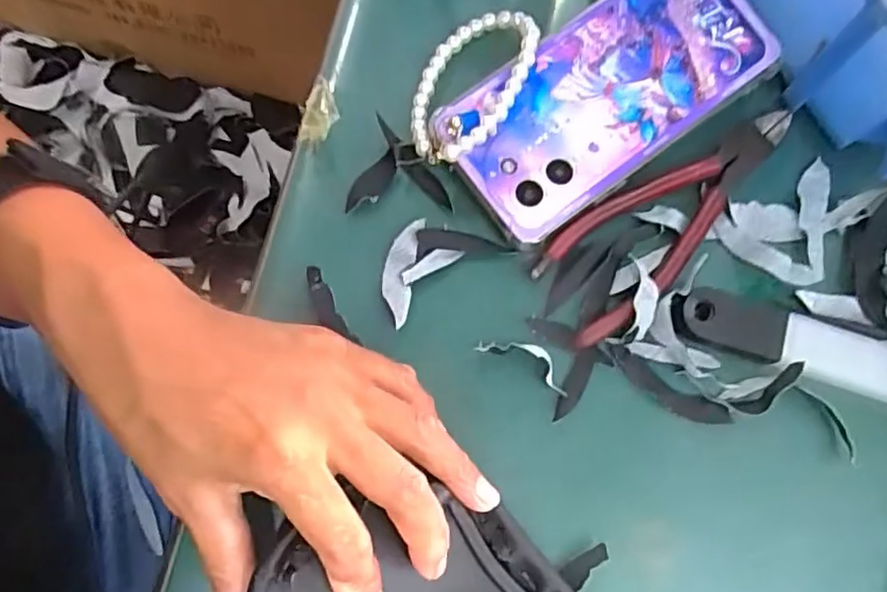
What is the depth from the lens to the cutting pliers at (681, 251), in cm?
31.0
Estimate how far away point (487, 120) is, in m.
0.304
